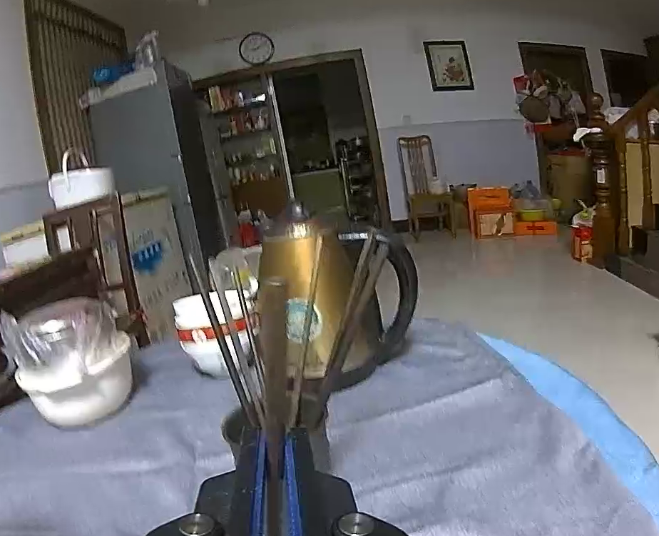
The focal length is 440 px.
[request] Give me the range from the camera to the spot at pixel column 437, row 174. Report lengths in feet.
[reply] 14.9
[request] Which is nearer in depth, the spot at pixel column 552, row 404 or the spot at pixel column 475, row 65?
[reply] spot at pixel column 552, row 404
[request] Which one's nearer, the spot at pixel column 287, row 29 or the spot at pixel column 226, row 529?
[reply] spot at pixel column 226, row 529
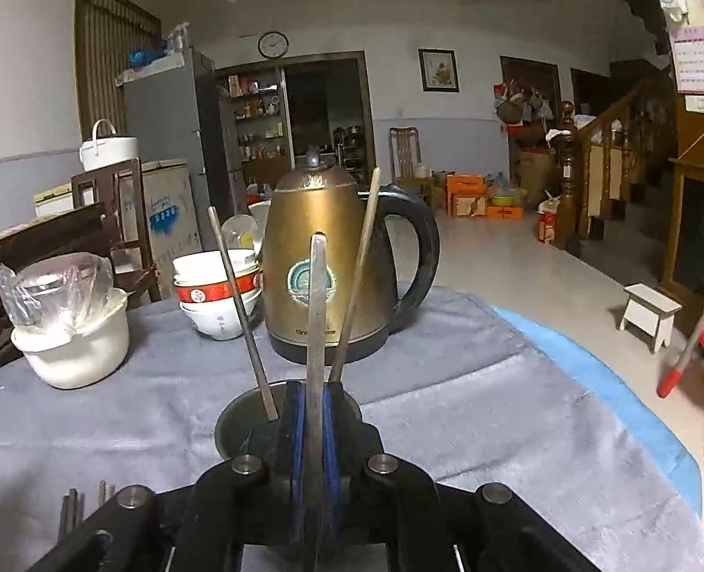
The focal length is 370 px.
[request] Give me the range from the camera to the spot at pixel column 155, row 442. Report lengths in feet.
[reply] 0.9
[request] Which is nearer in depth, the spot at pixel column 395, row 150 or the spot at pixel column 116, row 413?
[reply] spot at pixel column 116, row 413
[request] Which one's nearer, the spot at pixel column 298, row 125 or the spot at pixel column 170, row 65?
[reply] spot at pixel column 170, row 65
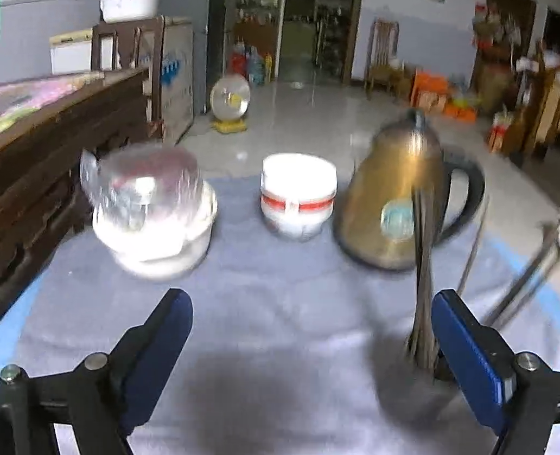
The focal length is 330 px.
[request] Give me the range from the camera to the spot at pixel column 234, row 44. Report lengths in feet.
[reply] 12.0
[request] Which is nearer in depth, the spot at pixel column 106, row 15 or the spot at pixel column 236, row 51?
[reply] spot at pixel column 106, row 15
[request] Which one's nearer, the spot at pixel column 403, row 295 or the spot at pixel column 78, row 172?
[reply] spot at pixel column 403, row 295
